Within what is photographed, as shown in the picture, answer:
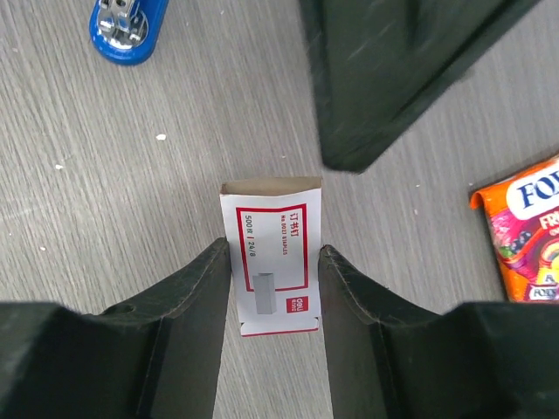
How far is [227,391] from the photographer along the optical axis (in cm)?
23.5

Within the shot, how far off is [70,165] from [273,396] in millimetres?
207

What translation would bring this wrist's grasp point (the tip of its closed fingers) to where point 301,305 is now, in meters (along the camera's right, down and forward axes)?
(0.012, 0.024, 0.002)

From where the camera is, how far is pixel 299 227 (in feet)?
0.44

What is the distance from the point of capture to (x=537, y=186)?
292 millimetres

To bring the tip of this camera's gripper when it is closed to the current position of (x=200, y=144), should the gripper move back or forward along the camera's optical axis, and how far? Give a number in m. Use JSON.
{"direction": "forward", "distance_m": 0.079}

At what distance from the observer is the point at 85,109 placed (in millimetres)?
206

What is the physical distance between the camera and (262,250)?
137 mm

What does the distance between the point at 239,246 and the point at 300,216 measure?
2.7cm

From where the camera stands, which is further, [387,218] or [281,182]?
[387,218]

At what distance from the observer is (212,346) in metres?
0.10

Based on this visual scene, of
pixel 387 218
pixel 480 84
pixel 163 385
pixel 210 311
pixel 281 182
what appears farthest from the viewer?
pixel 480 84

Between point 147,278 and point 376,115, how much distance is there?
188mm

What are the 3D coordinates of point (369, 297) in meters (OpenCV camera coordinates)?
(0.022, 0.022, 0.085)

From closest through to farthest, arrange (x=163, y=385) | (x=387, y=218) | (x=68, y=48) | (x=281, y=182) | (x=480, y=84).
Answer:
(x=163, y=385) → (x=281, y=182) → (x=68, y=48) → (x=387, y=218) → (x=480, y=84)

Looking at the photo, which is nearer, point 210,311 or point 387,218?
point 210,311

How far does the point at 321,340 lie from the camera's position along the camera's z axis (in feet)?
0.84

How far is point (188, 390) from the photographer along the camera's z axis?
0.08 meters

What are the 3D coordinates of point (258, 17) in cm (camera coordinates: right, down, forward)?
(-1.6, -13.6, 24.0)

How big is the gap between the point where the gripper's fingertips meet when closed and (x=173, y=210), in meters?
0.10

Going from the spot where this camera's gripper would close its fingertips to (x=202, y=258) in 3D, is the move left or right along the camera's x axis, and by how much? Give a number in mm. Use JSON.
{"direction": "left", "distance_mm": 25}

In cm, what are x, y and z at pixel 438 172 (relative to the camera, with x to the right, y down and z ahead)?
(13.4, -3.1, 29.0)

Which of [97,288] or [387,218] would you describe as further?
[387,218]

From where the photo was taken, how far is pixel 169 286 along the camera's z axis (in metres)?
0.09

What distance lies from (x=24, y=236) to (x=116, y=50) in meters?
0.12

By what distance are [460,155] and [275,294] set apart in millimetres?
234

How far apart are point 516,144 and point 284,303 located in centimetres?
29.5
